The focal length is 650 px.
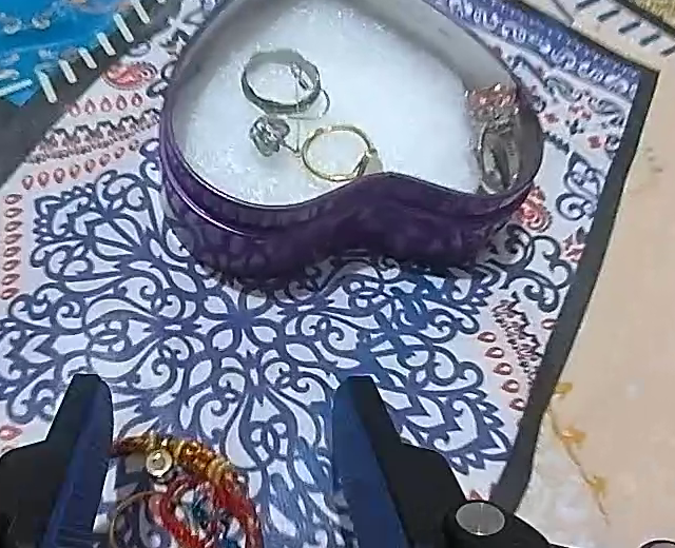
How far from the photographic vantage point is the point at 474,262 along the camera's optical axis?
18.7 centimetres

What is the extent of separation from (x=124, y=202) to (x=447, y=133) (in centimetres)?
9.2

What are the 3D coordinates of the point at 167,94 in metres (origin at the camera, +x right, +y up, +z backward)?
(-0.042, 0.046, -0.156)

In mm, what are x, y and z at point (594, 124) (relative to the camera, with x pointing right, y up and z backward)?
(92, 50, -214)

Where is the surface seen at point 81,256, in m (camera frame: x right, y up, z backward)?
(-0.069, 0.004, -0.166)

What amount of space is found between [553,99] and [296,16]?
96 millimetres

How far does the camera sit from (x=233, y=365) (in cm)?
15.7

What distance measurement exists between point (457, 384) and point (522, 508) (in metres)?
0.04

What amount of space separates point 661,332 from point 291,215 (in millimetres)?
121

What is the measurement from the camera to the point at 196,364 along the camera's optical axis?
0.16 m

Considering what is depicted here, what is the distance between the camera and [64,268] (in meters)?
0.16

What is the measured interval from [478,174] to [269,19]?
0.08 metres

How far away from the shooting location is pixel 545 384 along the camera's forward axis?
0.17 metres

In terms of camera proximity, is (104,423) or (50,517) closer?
(50,517)

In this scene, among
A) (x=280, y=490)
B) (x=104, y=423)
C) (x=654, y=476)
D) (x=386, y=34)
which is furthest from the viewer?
(x=386, y=34)

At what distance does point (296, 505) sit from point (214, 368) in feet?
0.13

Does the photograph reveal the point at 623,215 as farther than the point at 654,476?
Yes

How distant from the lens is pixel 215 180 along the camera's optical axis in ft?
0.49

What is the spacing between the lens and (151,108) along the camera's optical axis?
0.652ft

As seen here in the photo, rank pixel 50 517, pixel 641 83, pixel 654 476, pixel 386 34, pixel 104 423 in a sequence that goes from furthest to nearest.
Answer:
pixel 641 83 → pixel 386 34 → pixel 654 476 → pixel 104 423 → pixel 50 517

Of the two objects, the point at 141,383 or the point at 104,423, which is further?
the point at 141,383

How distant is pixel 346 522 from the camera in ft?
0.45

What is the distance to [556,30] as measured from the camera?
0.769 feet
